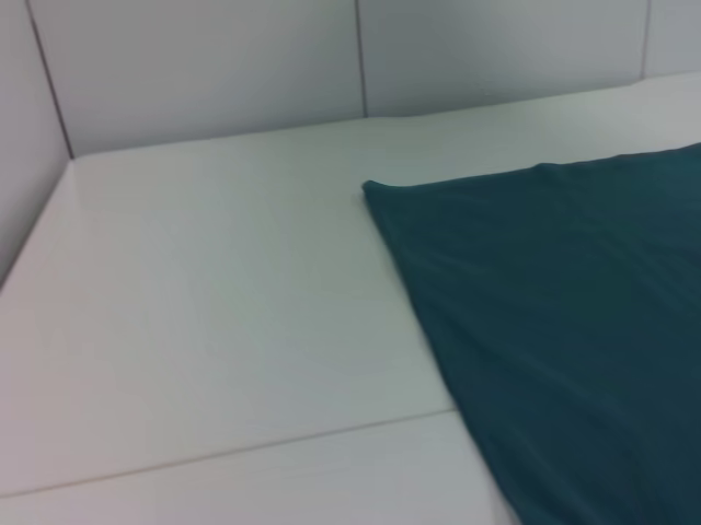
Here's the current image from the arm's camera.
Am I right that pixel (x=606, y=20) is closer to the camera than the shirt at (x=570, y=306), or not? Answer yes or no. no
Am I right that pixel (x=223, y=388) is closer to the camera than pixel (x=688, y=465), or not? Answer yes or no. no
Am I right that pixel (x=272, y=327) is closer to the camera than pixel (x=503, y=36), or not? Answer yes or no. yes
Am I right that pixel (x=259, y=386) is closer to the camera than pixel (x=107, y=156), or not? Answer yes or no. yes
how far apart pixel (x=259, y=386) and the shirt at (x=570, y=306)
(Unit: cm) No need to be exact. around 21 cm
